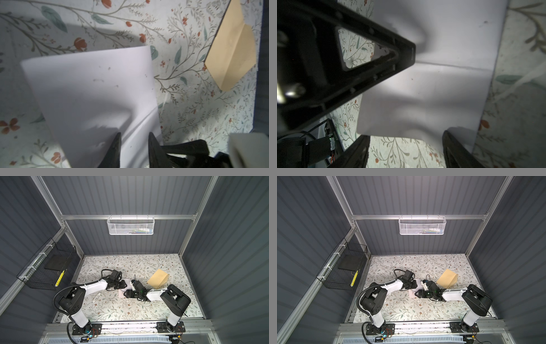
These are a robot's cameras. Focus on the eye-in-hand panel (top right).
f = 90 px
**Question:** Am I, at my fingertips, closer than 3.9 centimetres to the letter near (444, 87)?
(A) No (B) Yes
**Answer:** A

